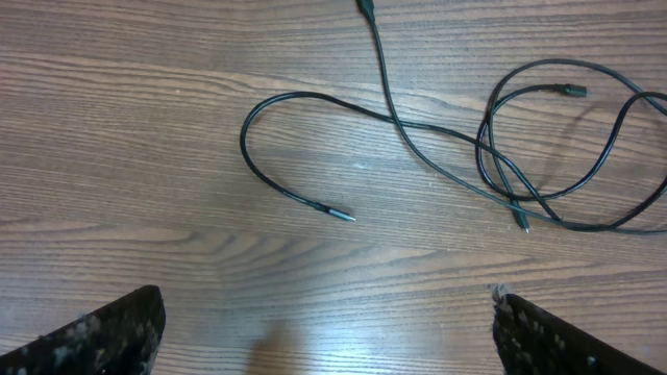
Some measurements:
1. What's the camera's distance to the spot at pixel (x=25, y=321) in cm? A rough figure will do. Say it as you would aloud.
thirty-five centimetres
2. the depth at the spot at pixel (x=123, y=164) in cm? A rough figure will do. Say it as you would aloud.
thirty-four centimetres
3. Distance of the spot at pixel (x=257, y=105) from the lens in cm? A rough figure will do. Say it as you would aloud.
thirty-four centimetres
